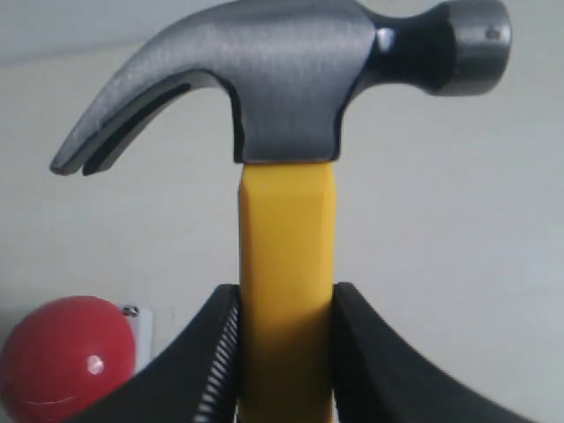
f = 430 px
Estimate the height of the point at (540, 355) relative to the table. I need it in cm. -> It's 0.0 centimeters up.
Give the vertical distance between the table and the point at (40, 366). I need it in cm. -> Its height is 7.0 centimeters.
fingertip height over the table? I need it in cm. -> The drop is 22.4 centimeters.
